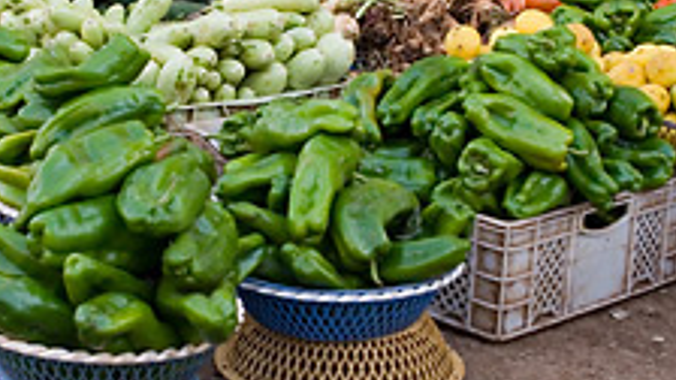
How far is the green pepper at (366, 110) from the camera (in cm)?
358.0
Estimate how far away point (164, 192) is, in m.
2.627
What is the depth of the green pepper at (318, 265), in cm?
289.3
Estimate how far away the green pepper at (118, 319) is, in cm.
254.7
